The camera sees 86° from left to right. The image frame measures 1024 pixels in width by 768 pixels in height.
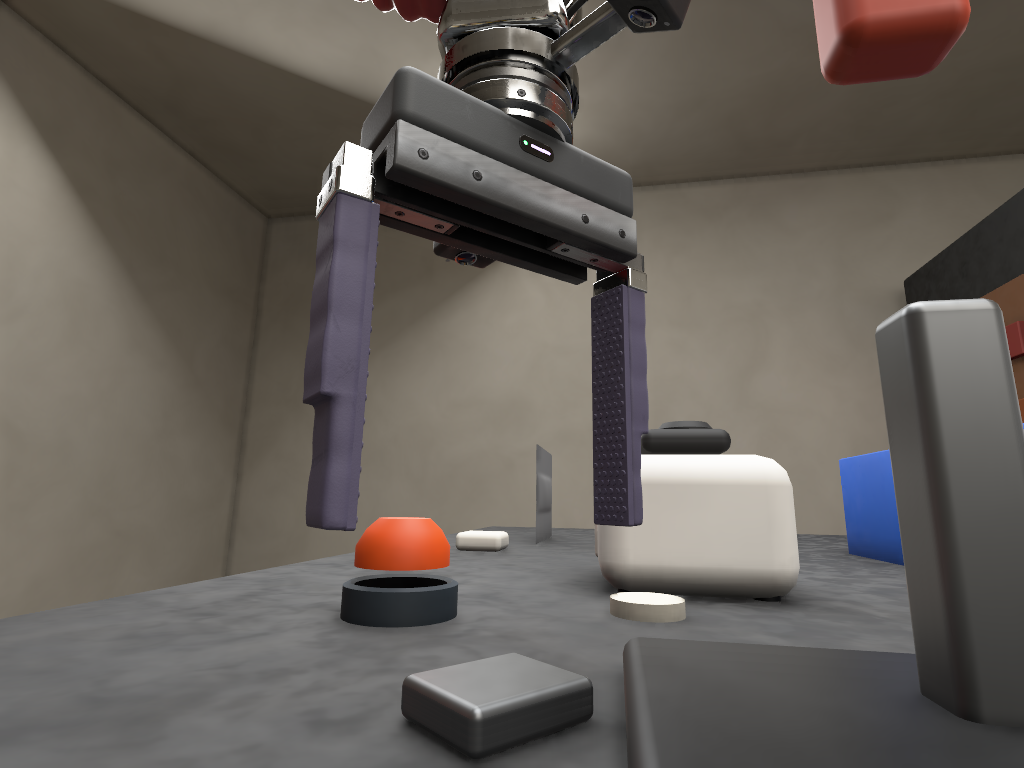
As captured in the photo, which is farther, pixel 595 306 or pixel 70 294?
pixel 70 294

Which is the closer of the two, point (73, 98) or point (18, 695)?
point (18, 695)

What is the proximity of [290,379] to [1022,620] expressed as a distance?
351.6 centimetres

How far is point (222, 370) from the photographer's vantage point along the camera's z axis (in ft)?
10.399

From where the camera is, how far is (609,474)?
267 millimetres

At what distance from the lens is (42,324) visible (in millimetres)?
2173

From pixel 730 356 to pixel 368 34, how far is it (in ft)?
7.372

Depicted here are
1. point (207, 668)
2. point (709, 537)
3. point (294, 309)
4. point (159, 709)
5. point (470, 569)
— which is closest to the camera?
point (159, 709)

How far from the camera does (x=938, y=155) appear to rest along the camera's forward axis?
2.860 metres

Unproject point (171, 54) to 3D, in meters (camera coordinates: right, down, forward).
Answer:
(-1.427, -1.381, 2.289)

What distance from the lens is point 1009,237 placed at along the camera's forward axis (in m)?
1.976

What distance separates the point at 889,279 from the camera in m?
2.824

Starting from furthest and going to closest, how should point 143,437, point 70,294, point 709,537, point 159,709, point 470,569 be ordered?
point 143,437, point 70,294, point 470,569, point 709,537, point 159,709

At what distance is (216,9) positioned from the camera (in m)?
2.073

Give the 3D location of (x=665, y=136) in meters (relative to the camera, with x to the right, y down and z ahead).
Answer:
(0.773, -1.246, 2.748)

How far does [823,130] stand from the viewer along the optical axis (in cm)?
268.4

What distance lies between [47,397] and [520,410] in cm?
209.1

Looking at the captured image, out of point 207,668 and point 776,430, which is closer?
point 207,668

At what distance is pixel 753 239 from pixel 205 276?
9.997 feet

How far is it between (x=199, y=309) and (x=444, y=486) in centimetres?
166.3

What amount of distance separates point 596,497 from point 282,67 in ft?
8.910

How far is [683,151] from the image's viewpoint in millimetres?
2862

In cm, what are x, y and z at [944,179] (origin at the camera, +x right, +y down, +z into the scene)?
(228.0, -107.8, 287.8)
